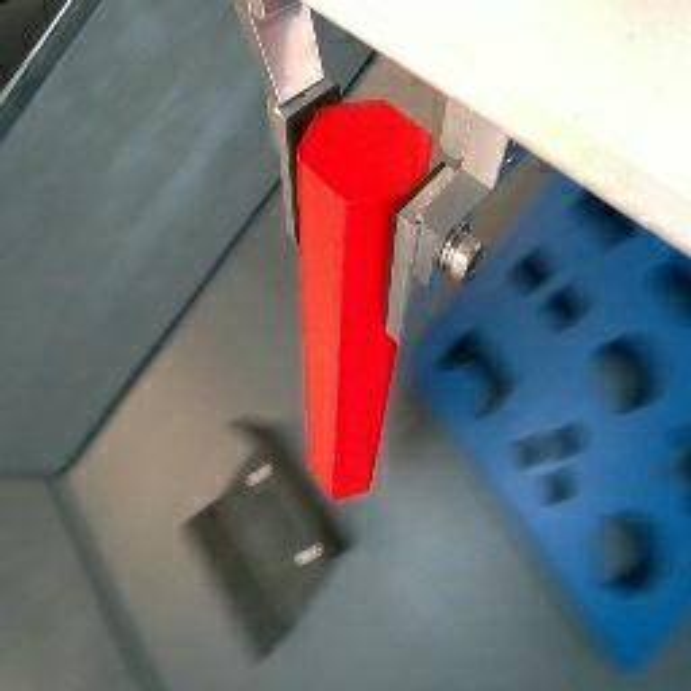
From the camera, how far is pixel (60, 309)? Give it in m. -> I'd say 0.445 m.
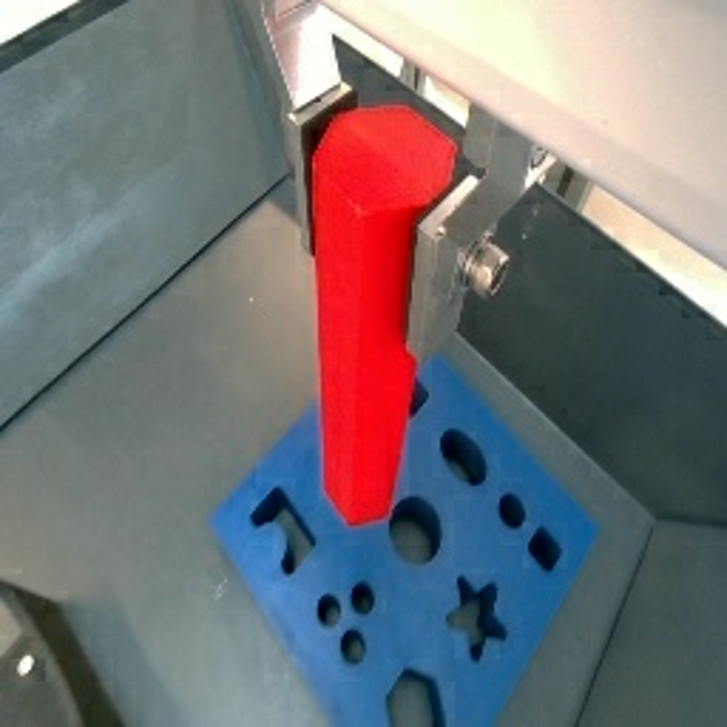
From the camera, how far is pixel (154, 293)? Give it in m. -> I'd say 0.506 m.
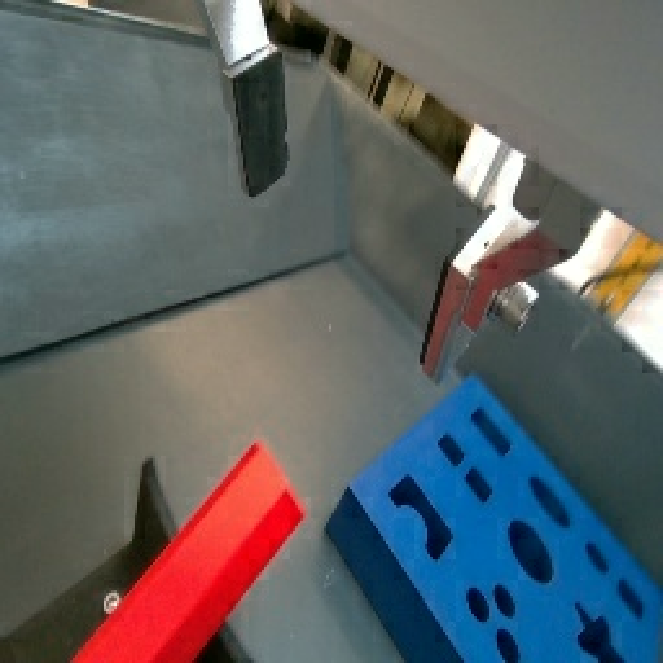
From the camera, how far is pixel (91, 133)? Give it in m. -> I'd say 0.359 m.
